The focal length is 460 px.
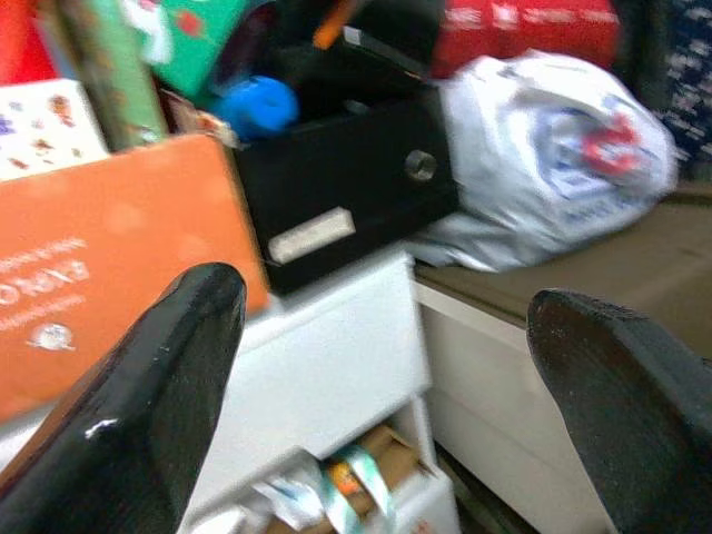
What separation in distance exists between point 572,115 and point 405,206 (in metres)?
0.22

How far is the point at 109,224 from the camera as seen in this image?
0.31 m

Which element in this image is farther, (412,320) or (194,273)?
(412,320)

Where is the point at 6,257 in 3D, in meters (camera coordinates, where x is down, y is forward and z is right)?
(-0.006, 0.287, -0.226)

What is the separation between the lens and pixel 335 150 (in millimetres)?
381

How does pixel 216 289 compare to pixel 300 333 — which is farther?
pixel 300 333

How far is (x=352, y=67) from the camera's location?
363mm

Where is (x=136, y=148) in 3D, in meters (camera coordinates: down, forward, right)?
(-0.084, 0.317, -0.157)

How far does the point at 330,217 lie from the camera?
398mm

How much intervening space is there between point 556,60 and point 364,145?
32.5cm

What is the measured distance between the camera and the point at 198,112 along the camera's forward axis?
36.2 cm

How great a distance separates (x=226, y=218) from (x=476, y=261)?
11.42 inches

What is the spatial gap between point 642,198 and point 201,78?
49.2 cm

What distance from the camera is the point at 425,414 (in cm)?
58.0

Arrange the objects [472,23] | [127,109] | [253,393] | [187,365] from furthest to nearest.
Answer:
[472,23] → [253,393] → [127,109] → [187,365]

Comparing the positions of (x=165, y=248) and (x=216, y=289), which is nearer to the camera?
(x=216, y=289)

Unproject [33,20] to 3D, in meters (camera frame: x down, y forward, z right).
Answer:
(-0.180, 0.327, -0.236)

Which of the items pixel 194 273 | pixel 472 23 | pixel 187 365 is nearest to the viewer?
pixel 187 365

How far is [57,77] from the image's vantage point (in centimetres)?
33.7

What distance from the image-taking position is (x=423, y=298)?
0.49 m

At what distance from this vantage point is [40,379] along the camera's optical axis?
31.2 cm

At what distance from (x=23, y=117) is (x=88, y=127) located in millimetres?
38

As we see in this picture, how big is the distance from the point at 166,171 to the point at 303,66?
147 millimetres
